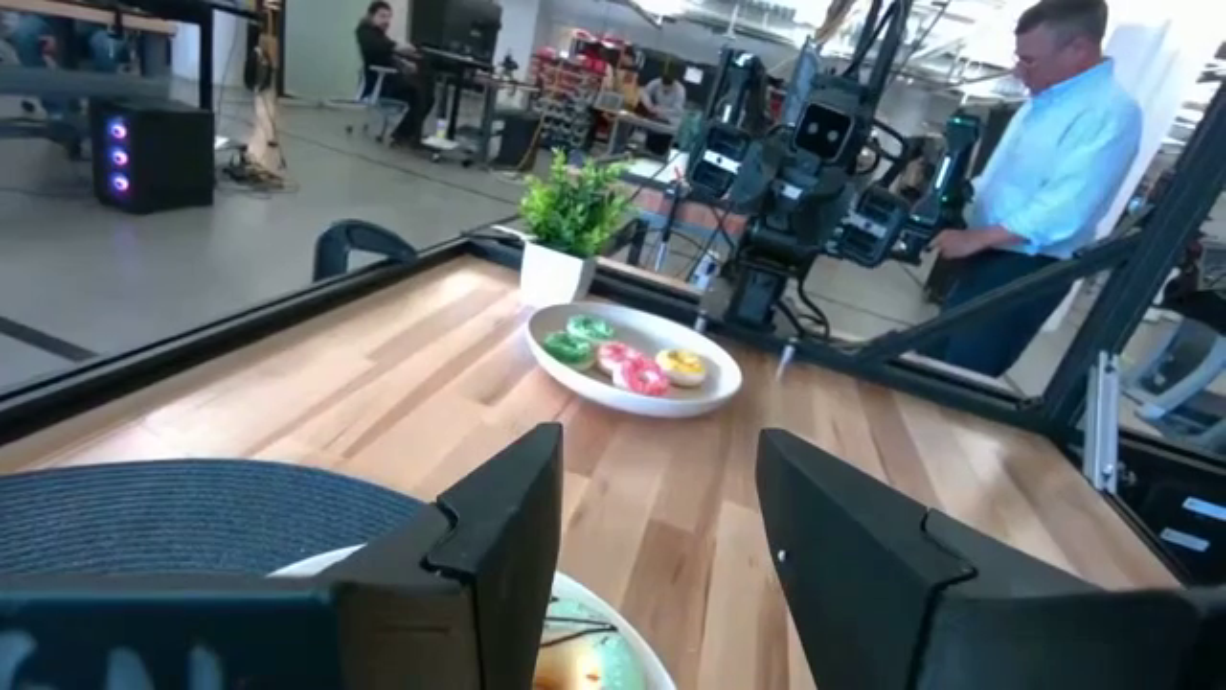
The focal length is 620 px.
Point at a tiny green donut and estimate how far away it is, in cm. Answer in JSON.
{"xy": [567, 347], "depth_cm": 54.0}
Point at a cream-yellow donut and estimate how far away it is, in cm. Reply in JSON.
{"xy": [682, 365], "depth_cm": 57.5}
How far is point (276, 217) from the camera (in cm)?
348.5
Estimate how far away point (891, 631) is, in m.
0.067
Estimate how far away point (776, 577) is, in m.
0.370
